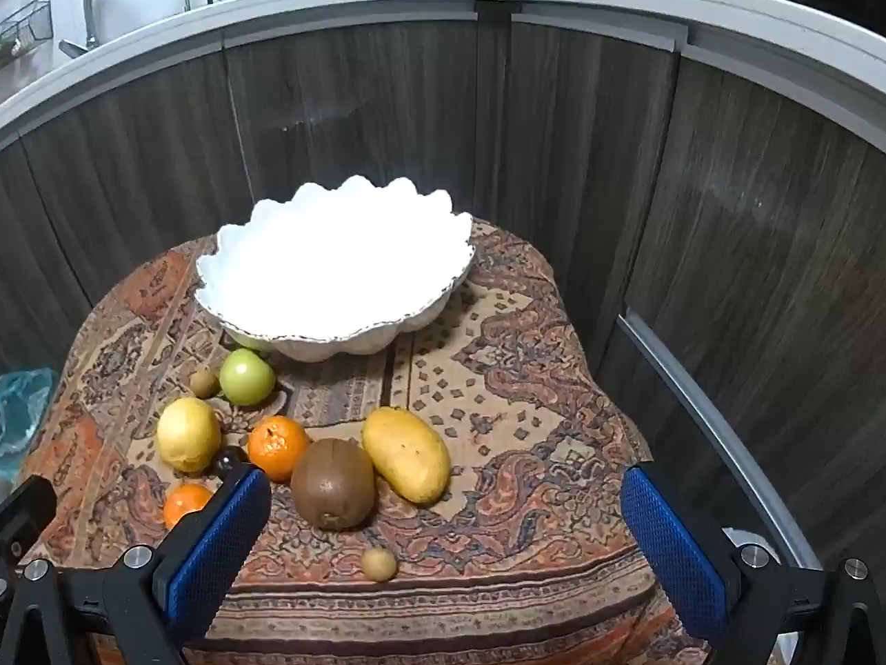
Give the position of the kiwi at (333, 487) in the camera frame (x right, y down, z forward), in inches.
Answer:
(-2.6, 3.5, 9.4)
